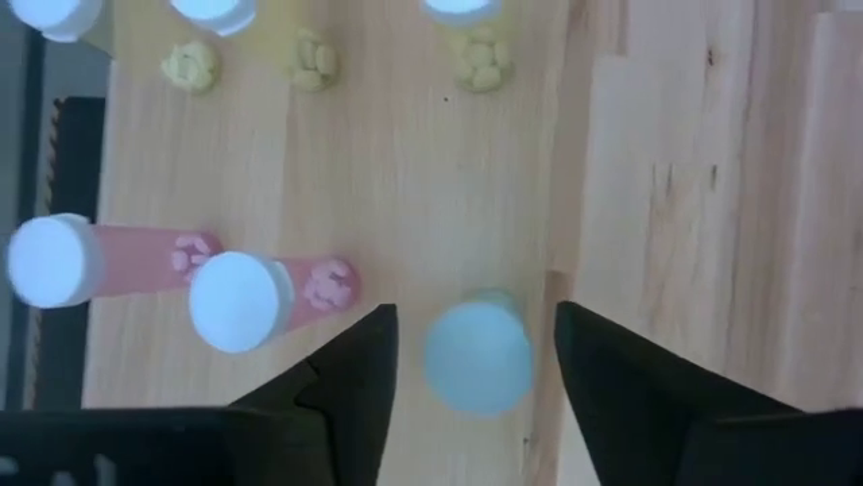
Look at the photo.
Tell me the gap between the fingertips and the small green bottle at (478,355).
1.7 centimeters

